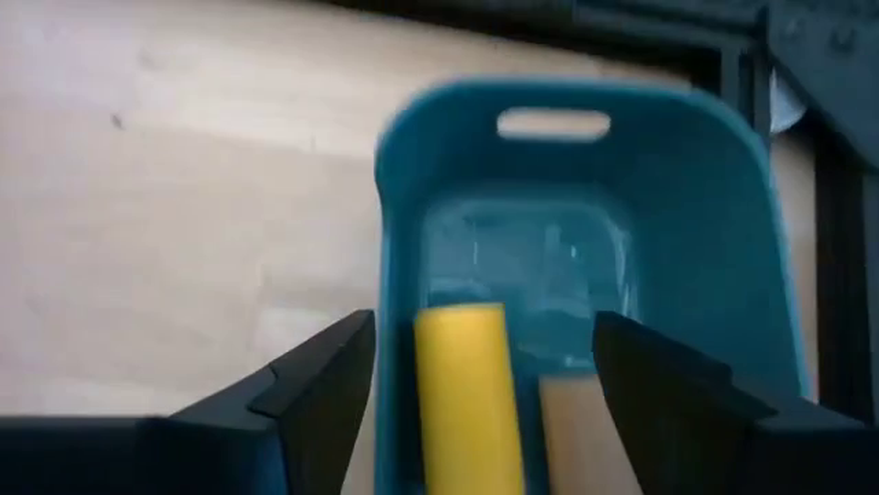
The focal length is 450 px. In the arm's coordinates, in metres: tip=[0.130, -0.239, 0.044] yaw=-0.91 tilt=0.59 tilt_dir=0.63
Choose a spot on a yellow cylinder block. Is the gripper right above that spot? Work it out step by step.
Yellow cylinder block: at (464, 385)
Going straight down, the gripper lands at: (475, 329)
Offset right in the picture: about -0.003 m
Offset up in the picture: about -0.015 m
Picture right, in the arm's axes = (cos(yaw), sin(yaw)) = (cos(-0.91), sin(-0.91)) = (0.614, -0.790)
Picture up, in the arm's axes = (-sin(yaw), cos(yaw)) = (0.790, 0.614)
Move = offset right * picture right + offset up * picture up = -0.003 * (0.614, -0.790) + (-0.015) * (0.790, 0.614) = (-0.014, -0.007) m
New position = tip + move = (0.130, -0.239) + (-0.014, -0.007) = (0.116, -0.246) m
Distance to move = sqrt((-0.014)^2 + (-0.007)^2) = 0.016 m
Lined up (within 0.02 m)? 0.016 < 0.02, so yes
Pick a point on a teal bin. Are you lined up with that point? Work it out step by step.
Teal bin: at (714, 248)
Going straight down, the gripper lands at: (475, 329)
Offset right in the picture: about 0.070 m
Offset up in the picture: about 0.024 m
Picture right, in the arm's axes = (cos(yaw), sin(yaw)) = (cos(-0.91), sin(-0.91)) = (0.614, -0.790)
Picture up, in the arm's axes = (-sin(yaw), cos(yaw)) = (0.790, 0.614)
Move = offset right * picture right + offset up * picture up = 0.070 * (0.614, -0.790) + 0.024 * (0.790, 0.614) = (0.062, -0.041) m
New position = tip + move = (0.130, -0.239) + (0.062, -0.041) = (0.192, -0.280) m
Distance to move = sqrt(0.062^2 + (-0.041)^2) = 0.074 m
Lined up (within 0.02 m)? 0.074 >= 0.02, so no
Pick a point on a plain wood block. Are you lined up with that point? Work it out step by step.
Plain wood block: at (584, 426)
Going straight down, the gripper lands at: (475, 329)
Offset right in the picture: about 0.035 m
Offset up in the picture: about -0.028 m
Picture right, in the arm's axes = (cos(yaw), sin(yaw)) = (cos(-0.91), sin(-0.91)) = (0.614, -0.790)
Picture up, in the arm's axes = (-sin(yaw), cos(yaw)) = (0.790, 0.614)
Move = offset right * picture right + offset up * picture up = 0.035 * (0.614, -0.790) + (-0.028) * (0.790, 0.614) = (-0.001, -0.045) m
New position = tip + move = (0.130, -0.239) + (-0.001, -0.045) = (0.129, -0.284) m
Distance to move = sqrt((-0.001)^2 + (-0.045)^2) = 0.045 m
Lined up (within 0.02 m)? 0.045 >= 0.02, so no
